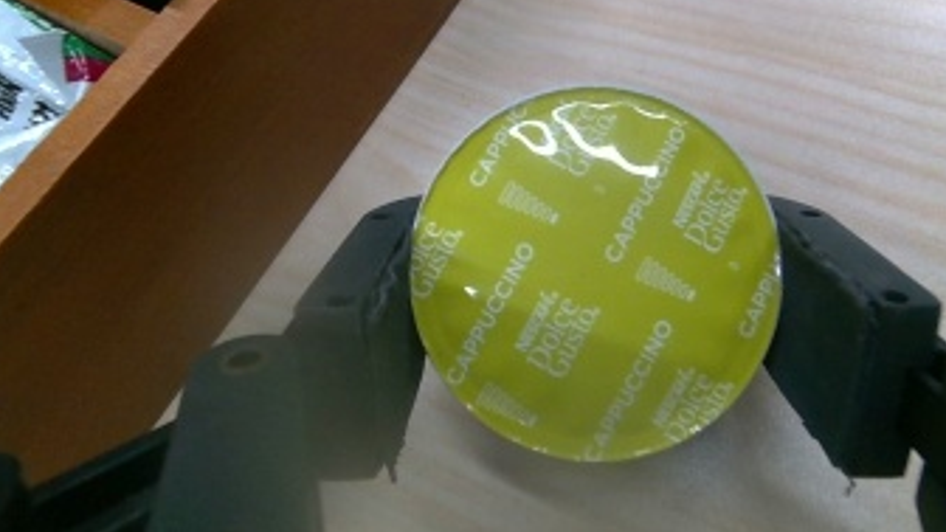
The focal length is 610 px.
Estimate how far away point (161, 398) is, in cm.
11.8
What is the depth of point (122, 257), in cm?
9.8
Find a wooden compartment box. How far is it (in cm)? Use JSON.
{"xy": [105, 266], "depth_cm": 9.5}
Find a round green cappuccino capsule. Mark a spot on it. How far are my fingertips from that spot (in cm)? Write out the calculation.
Where the fingertips would meet: pixel (584, 252), depth ~ 11.2 cm
Round green cappuccino capsule: pixel (598, 282), depth ~ 7.9 cm
Forward = object depth - fingertip depth = 7.9 - 11.2 = -3.3 cm
Right of the fingertips ~ -0.1 cm
Down from the fingertips ~ 0.2 cm
Total distance = sqrt(forward**2 + right**2 + down**2) = sqrt((-3.3)**2 + (-0.1)**2 + 0.2**2) = 3.3 cm
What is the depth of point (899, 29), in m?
0.138
